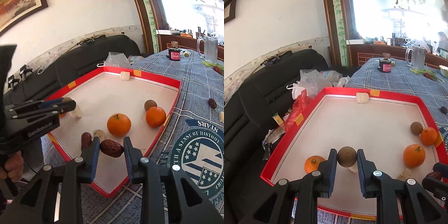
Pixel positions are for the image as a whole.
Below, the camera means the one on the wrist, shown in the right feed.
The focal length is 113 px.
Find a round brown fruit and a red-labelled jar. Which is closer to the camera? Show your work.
Round brown fruit: pixel (347, 158), depth: about 10.8 cm
Red-labelled jar: pixel (385, 66), depth: about 43.0 cm
Depths: 10.8 < 43.0
Closer: round brown fruit
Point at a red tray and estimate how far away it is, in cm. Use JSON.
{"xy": [423, 109], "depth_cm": 21.7}
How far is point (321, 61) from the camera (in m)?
1.132
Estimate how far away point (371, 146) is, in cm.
17.1
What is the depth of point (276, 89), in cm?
76.4
